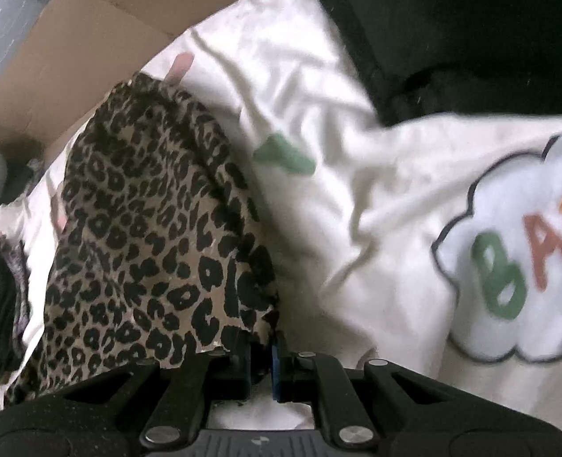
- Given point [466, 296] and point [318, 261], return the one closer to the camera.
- Point [466, 296]
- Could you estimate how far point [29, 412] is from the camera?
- 46 mm
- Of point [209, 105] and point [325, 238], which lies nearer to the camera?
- Point [325, 238]
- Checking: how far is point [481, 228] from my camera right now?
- 151 mm
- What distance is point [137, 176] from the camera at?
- 296 mm
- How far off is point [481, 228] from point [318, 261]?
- 95 mm
